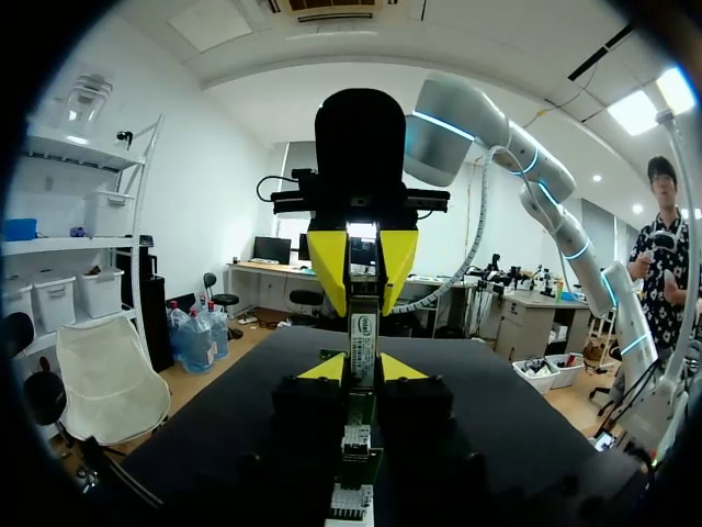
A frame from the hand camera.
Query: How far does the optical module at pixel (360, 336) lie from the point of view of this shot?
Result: roughly 0.1 metres
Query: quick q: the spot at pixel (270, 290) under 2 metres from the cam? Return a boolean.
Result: false
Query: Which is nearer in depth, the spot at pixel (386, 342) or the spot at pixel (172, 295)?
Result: the spot at pixel (386, 342)
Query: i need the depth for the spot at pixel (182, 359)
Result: roughly 1.3 metres
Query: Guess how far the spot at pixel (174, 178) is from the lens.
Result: roughly 1.5 metres
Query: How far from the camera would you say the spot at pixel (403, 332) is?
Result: roughly 2.4 metres
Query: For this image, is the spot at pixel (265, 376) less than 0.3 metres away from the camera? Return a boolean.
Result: false
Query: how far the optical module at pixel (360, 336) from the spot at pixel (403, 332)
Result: roughly 2.4 metres
